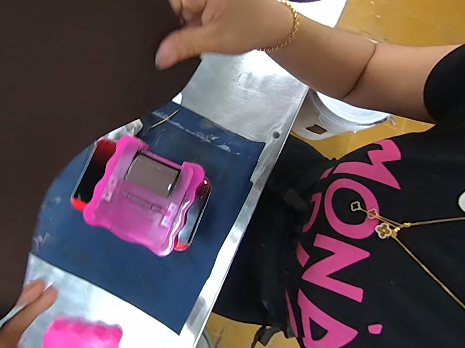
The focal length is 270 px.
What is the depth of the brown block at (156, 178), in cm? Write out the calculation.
Edge pixels: (130, 164), (175, 185)
Actual span ~ 5.7 cm
Span in the image = sqrt((175 - 130)**2 + (185 - 164)**2) = 50 px
Distance from the camera = focal length * actual span / span in the image = 270 * 5.7 / 50 = 30.8 cm
